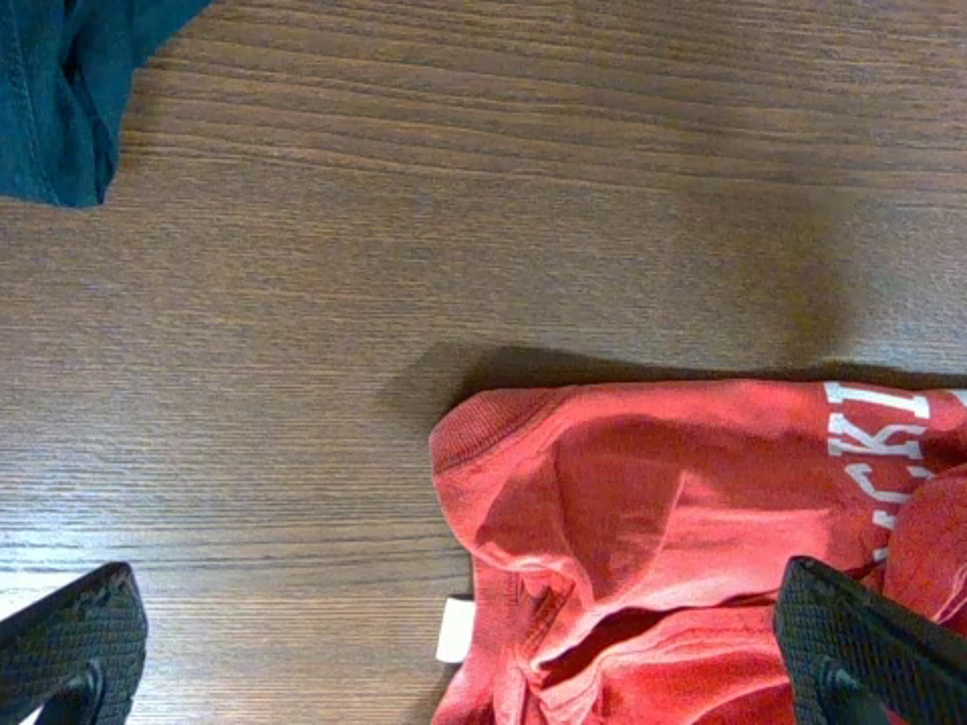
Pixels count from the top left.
Question: Is 300 millimeters forward too far, in the sense that the gripper's fingertips would go past the fabric at 635,494? Yes or no?
Answer: yes

Question: If the fabric at 635,494 were picked up and set down at the small white tag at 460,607, which way would it have moved across the image: left or right?
Answer: left

Question: Toward the fabric at 635,494 in the image: is the small white tag moved up or down?
Answer: up

